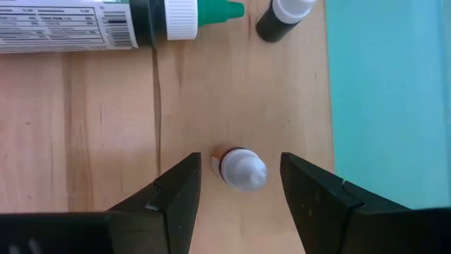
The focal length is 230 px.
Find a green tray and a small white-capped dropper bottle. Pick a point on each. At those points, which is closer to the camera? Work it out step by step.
Green tray: at (391, 99), depth ≈ 15.5 cm
Small white-capped dropper bottle: at (238, 168), depth ≈ 10.3 cm
Compare the depths: 10.3 < 15.5
Closer: small white-capped dropper bottle
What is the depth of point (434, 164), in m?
0.16
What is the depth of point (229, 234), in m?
0.13
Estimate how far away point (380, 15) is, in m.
0.15
